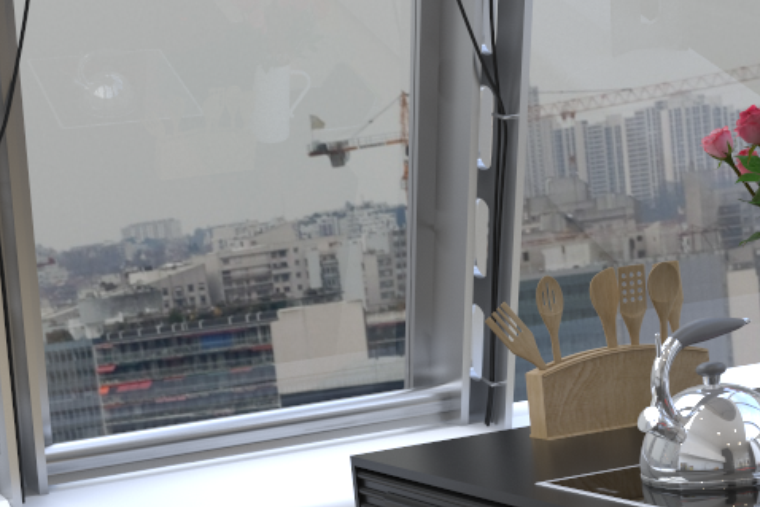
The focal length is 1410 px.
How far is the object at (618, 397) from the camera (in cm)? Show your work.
Edges: (525, 387), (710, 358)
True size ≈ 35.5 cm
Size in pixels = sqrt((710 - 525)^2 + (387 - 358)^2) = 187 px
Distance = focal length * true size / size in pixels = 1410 * 35.5 / 187 = 267.7 cm
